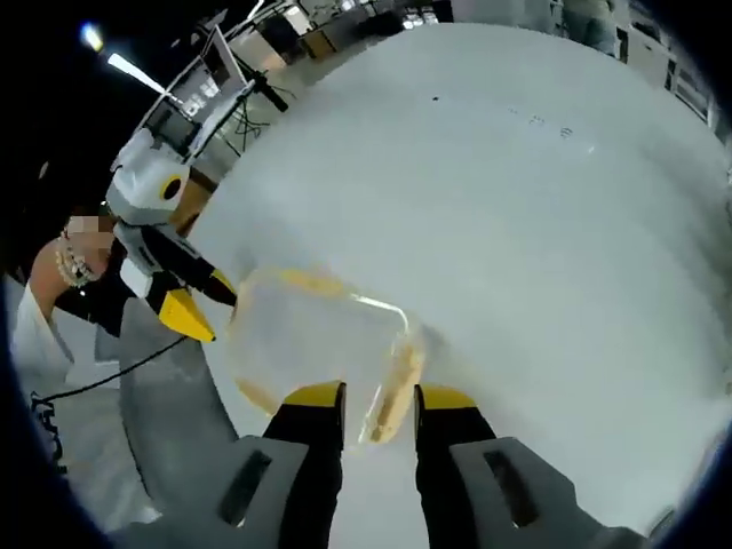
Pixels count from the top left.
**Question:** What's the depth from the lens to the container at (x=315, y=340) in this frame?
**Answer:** 0.251 m

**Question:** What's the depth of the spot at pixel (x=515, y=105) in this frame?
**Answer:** 0.237 m

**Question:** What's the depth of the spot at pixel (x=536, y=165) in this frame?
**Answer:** 0.202 m

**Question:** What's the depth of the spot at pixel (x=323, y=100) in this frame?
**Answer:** 0.481 m

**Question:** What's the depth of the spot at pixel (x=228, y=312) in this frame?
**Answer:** 0.343 m

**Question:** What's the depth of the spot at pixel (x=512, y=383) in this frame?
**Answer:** 0.158 m

